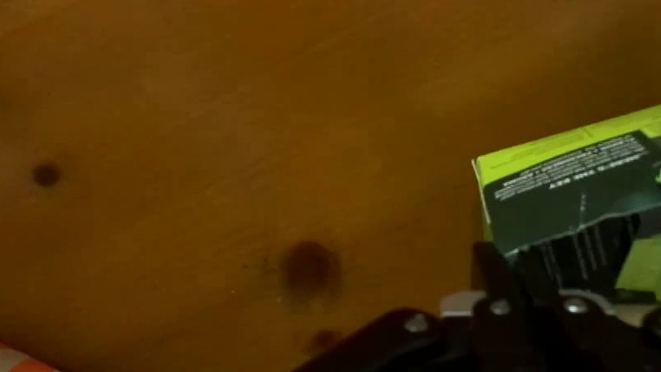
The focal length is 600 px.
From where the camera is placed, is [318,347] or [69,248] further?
[318,347]

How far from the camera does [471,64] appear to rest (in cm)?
23.5

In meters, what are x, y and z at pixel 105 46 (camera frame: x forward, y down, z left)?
(0.221, -0.048, 0.077)

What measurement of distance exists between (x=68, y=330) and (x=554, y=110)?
0.226m

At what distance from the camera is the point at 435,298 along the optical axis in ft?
0.921

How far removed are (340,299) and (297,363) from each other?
0.040 metres

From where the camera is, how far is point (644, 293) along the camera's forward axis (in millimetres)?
157

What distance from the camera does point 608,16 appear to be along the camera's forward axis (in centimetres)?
23.2

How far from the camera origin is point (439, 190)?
10.11 inches

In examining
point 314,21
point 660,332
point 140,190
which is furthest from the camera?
point 140,190

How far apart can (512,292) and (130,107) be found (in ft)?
0.523

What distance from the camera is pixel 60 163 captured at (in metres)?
0.236

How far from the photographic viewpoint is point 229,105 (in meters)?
0.233

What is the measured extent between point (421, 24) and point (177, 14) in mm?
88

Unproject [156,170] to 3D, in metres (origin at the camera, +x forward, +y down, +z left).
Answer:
(0.241, -0.006, 0.066)

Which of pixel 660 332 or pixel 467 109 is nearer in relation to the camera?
pixel 660 332

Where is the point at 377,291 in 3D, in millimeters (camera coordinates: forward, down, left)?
(275, 49, -22)

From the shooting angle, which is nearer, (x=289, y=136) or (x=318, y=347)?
(x=289, y=136)

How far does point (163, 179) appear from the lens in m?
0.243

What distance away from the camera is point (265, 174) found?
24.6 cm

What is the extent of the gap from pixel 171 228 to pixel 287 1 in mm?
102

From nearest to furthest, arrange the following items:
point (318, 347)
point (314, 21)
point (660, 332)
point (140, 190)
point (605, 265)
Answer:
point (660, 332), point (605, 265), point (314, 21), point (140, 190), point (318, 347)

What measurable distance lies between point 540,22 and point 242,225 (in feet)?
0.478
